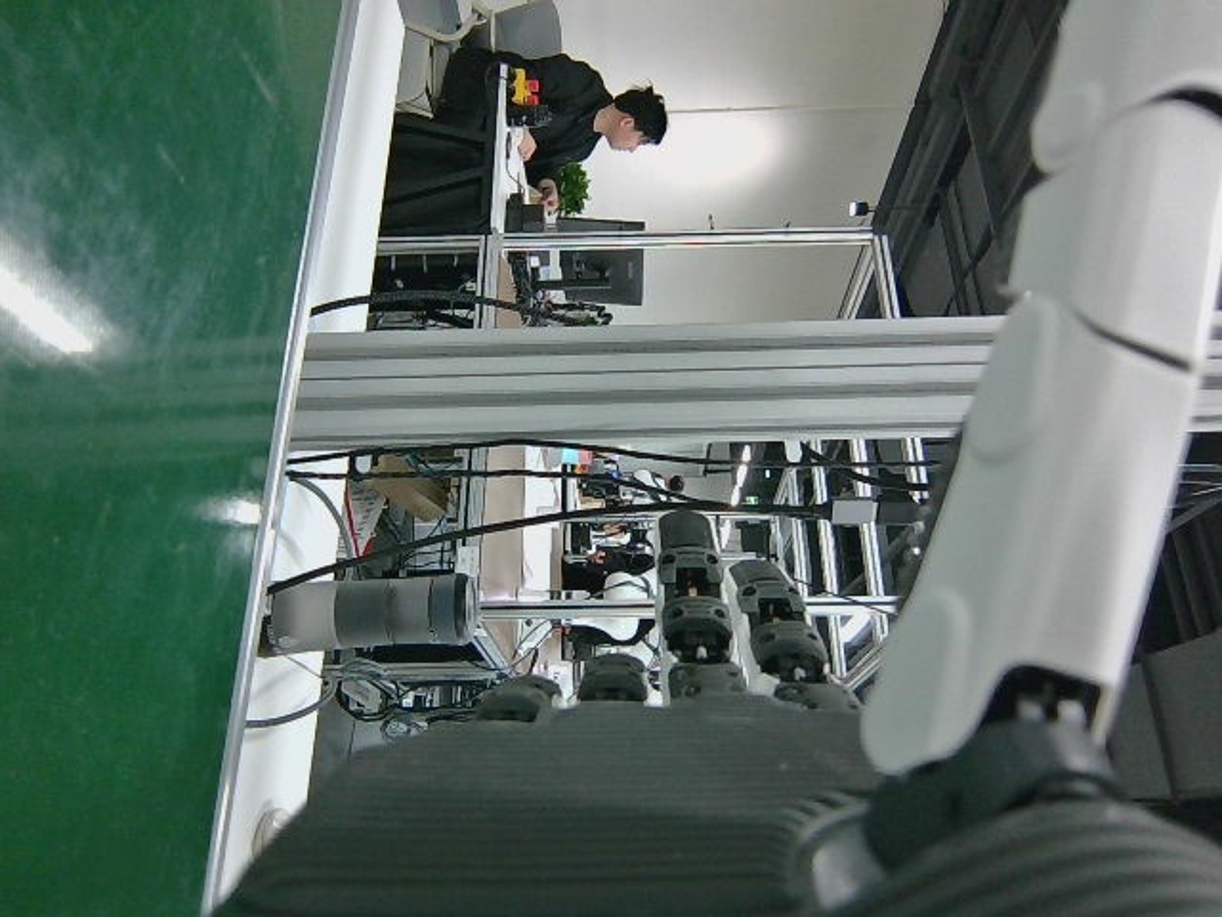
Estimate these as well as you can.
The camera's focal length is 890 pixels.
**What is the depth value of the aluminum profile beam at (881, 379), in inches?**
Close to 18 inches.

